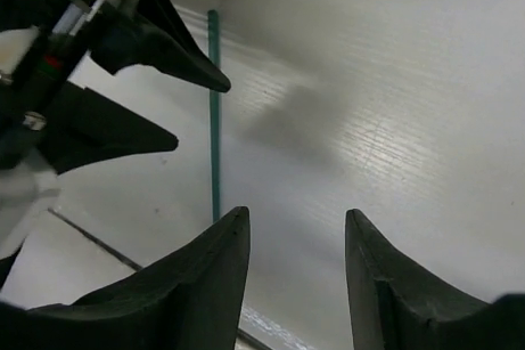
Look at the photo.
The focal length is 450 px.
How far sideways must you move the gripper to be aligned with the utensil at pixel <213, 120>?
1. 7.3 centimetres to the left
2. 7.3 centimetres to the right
1
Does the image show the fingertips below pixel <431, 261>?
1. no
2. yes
1
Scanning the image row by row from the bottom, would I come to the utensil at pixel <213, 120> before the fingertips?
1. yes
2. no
2
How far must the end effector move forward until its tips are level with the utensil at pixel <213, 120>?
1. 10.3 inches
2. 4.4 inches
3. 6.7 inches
3
